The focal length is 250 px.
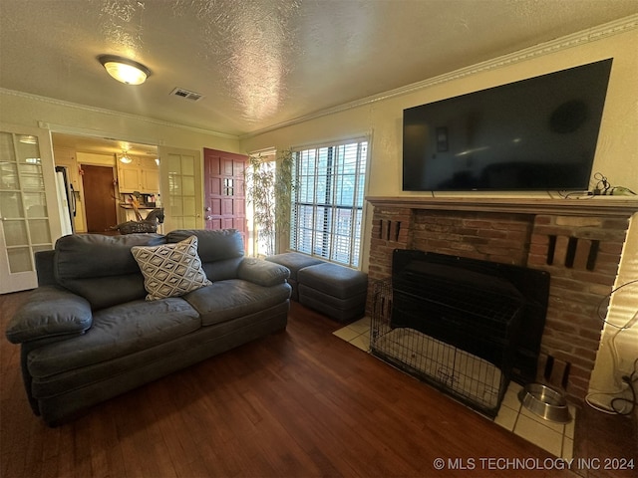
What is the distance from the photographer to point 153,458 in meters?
1.23

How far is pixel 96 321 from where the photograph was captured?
160 cm

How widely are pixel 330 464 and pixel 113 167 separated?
29.2 ft

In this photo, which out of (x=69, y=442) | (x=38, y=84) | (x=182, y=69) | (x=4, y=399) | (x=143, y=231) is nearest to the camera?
(x=69, y=442)

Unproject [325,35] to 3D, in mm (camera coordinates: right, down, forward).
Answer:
(45, -1407, 1722)

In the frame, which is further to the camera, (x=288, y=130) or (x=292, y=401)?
(x=288, y=130)

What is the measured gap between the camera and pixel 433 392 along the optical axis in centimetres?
175

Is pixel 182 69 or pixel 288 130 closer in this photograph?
pixel 182 69

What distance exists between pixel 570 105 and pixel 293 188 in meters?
3.10

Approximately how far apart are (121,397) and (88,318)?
57 centimetres

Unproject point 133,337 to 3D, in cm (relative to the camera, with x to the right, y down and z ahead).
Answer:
(-113, 60, 152)

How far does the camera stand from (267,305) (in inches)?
86.8

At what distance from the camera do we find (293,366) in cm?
196

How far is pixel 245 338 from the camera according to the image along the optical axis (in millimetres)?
2107

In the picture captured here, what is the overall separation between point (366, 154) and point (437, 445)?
2.61m

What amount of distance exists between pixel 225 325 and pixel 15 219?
11.2 feet

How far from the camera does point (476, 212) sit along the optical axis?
6.86 ft

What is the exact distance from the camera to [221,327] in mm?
1924

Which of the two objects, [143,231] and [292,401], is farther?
[143,231]

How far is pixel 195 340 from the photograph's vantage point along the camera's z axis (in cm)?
179

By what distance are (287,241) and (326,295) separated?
169cm

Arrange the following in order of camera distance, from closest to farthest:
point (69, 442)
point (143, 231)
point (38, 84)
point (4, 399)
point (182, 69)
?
point (69, 442) → point (4, 399) → point (182, 69) → point (38, 84) → point (143, 231)

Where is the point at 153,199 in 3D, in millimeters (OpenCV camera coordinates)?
(-4963, -1177, 7457)
